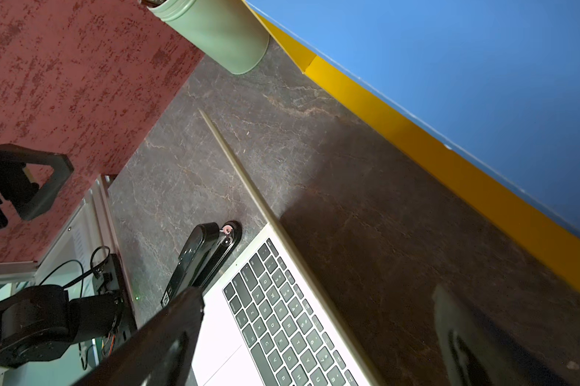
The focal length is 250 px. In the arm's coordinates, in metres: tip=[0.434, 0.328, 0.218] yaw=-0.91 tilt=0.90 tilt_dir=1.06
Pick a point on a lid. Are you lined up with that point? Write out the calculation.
Lid: at (240, 177)
Where the gripper would land if it went straight down: (398, 273)
Gap right in the image ~ -0.230 m
Gap up in the image ~ 0.127 m
Image right, in the arm's axes = (cos(yaw), sin(yaw)) = (cos(-0.91), sin(-0.91)) = (0.614, -0.790)
Image up, in the arm's axes = (-sin(yaw), cos(yaw)) = (0.790, 0.614)
Move = gap right * image right + gap up * image up = -0.230 * (0.614, -0.790) + 0.127 * (0.790, 0.614) = (-0.041, 0.260) m
New position = tip + move = (0.434, 0.328) + (-0.041, 0.260) = (0.393, 0.588) m
Length of the move = sqrt((-0.041)**2 + 0.260**2) = 0.263 m
Lined up (within 0.02 m)? 0.263 >= 0.02, so no
